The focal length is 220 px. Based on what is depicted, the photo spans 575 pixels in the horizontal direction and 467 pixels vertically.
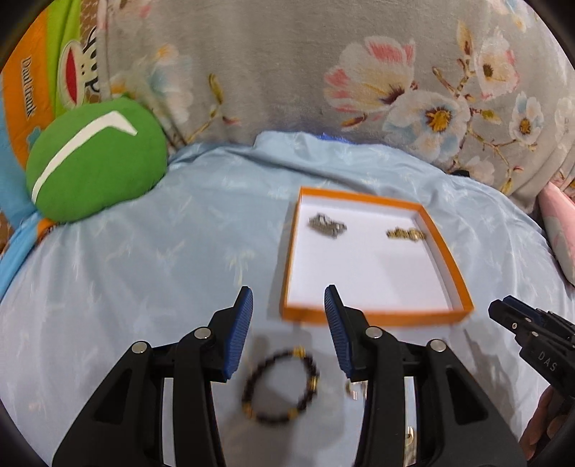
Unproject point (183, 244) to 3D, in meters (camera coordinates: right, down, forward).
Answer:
(-0.131, 0.014, 0.257)

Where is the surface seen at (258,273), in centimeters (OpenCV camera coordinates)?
(-3.1, 4.3, 23.4)

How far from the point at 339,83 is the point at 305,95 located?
0.071 metres

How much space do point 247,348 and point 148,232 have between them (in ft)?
0.696

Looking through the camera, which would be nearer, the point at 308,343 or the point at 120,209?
the point at 308,343

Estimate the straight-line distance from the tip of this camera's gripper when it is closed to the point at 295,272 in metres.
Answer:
0.109

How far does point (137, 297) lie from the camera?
189mm

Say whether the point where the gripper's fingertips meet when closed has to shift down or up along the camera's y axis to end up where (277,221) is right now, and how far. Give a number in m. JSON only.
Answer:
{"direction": "up", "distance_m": 0.051}

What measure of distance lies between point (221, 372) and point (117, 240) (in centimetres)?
29.4

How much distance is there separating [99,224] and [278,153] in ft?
1.154

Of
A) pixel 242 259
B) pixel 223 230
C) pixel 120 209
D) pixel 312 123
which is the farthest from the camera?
pixel 312 123

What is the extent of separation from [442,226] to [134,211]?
523 millimetres

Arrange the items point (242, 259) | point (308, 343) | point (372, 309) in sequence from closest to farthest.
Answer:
point (308, 343)
point (372, 309)
point (242, 259)

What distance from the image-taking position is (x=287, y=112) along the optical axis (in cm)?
40.3

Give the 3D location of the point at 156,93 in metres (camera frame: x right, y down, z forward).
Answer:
(-0.286, -0.306, 0.348)

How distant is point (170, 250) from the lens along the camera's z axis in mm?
246

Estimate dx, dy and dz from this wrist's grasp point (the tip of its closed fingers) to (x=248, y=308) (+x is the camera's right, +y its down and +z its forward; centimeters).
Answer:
(-1.9, 0.3, -2.6)

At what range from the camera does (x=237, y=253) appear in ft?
0.828

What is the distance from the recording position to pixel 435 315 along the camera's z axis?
0.549 feet

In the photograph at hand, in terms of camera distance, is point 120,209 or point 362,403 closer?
point 362,403

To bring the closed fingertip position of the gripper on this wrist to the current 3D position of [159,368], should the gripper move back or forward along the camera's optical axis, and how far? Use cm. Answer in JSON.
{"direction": "back", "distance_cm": 7.1}

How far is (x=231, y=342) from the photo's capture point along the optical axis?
0.073m

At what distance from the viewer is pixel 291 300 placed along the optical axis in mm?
210

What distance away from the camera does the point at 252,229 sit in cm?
28.6

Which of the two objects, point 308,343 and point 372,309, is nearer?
point 308,343

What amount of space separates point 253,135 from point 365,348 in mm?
457

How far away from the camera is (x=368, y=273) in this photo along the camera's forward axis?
24.2 cm
